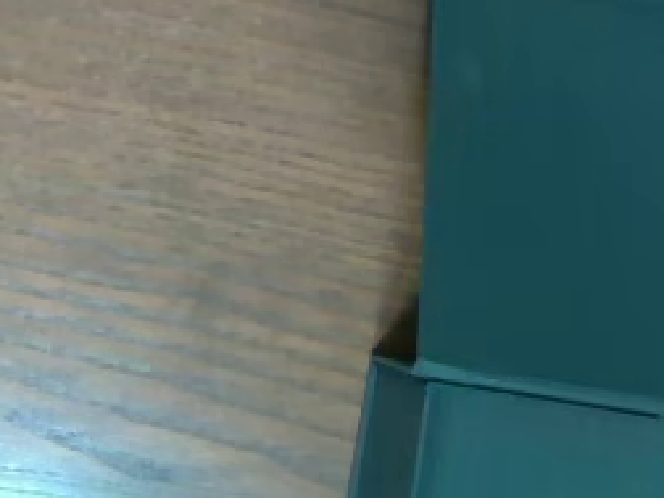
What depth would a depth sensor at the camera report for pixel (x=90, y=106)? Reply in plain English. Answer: Looks like 33.1cm.
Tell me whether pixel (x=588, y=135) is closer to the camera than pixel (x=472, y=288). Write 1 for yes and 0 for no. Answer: 0
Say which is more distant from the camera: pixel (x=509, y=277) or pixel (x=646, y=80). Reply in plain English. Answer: Pixel (x=646, y=80) is the more distant one.
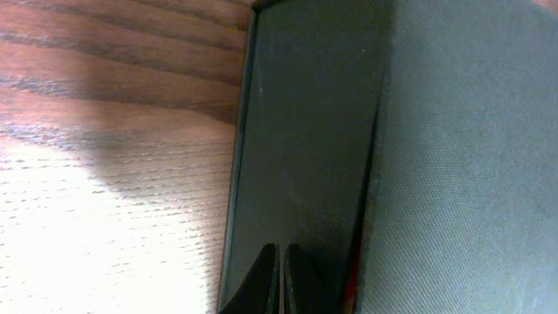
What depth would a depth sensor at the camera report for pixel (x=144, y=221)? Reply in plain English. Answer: Looks like 12.8cm.
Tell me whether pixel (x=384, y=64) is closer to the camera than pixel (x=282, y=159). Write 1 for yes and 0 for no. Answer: 1
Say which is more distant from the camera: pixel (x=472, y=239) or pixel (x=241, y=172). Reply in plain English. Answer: Pixel (x=241, y=172) is the more distant one.
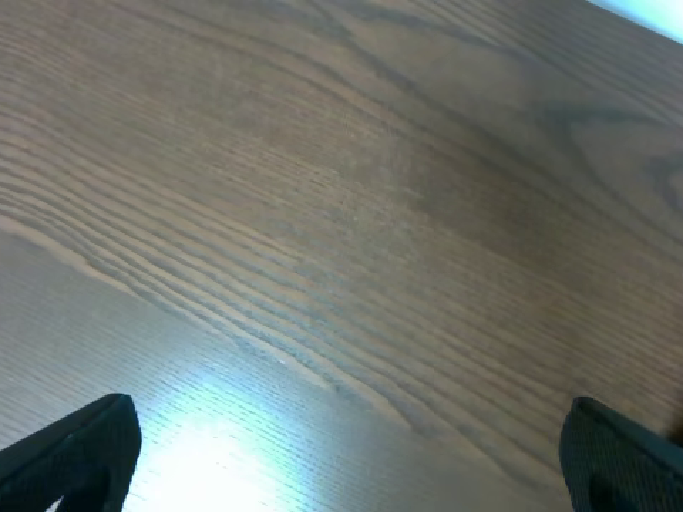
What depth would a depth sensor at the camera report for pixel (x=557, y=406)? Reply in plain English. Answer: Looks like 32.7cm.
